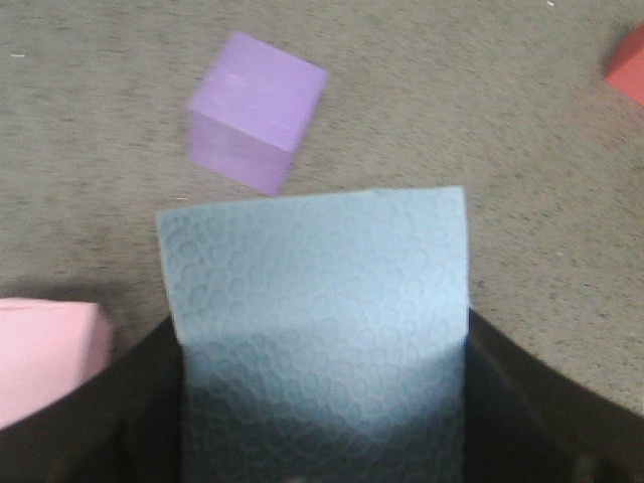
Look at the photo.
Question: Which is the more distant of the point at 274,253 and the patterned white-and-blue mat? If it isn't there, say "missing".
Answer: missing

Question: distance from the purple cube near 257,112 to the point at 29,35? Use centimeters. Roughly is fine. If it isn't there, say "missing".
Answer: 17

Question: At which pixel can you see a pink cube, and how far away, in centimeters? If it isn't there, say "missing".
Answer: 45,351, 20 centimeters

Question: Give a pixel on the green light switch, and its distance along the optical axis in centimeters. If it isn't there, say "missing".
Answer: missing

